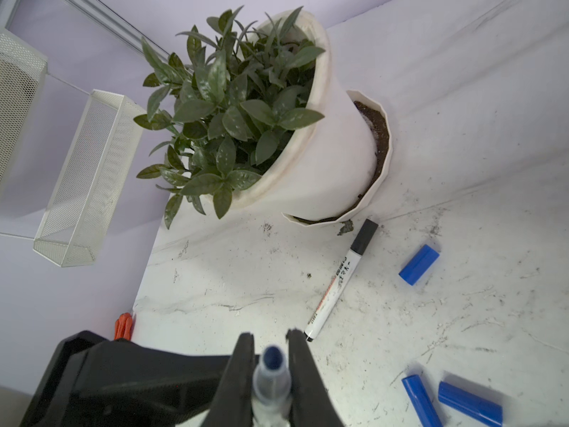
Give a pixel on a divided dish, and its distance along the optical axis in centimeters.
I can't spot any divided dish.
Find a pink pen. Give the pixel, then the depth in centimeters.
There isn't a pink pen in this view.
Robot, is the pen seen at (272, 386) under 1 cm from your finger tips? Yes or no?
no
